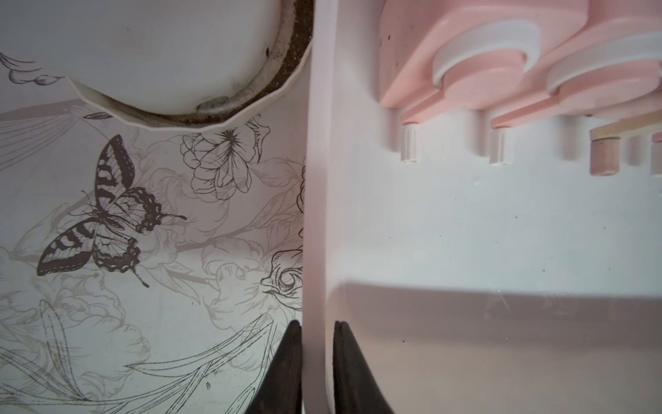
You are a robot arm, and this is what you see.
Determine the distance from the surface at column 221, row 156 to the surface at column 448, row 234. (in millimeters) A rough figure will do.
around 148 mm
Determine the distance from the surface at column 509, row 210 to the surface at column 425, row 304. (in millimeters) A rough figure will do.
around 75 mm
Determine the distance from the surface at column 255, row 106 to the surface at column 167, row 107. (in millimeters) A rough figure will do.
around 48 mm
